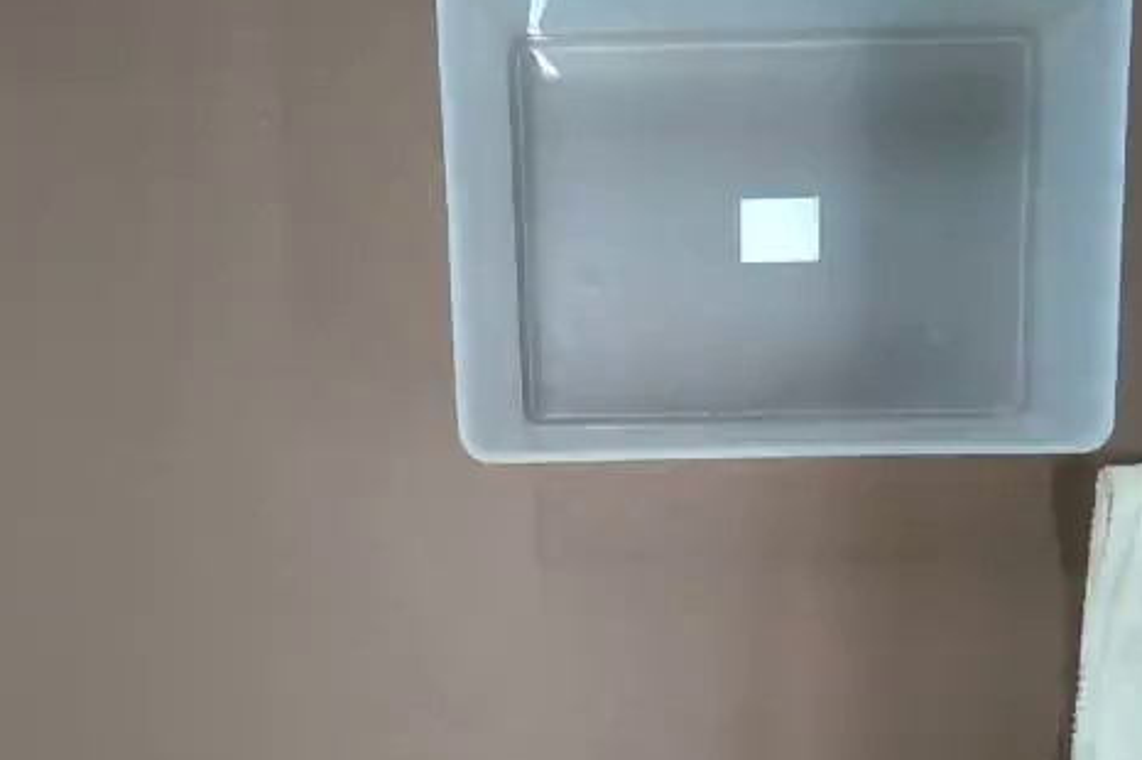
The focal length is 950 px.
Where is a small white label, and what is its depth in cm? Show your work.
Location: (778, 226)
Edge pixels: (741, 231), (820, 228)
Span in pixels = sqrt((820 - 741)^2 + (231 - 228)^2) = 79 px
True span ≈ 4.6 cm
Depth = focal length * true span / span in pixels = 950 * 4.6 / 79 = 55.3 cm
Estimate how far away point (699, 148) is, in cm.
54.7
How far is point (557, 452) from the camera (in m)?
0.48
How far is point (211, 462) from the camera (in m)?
0.57
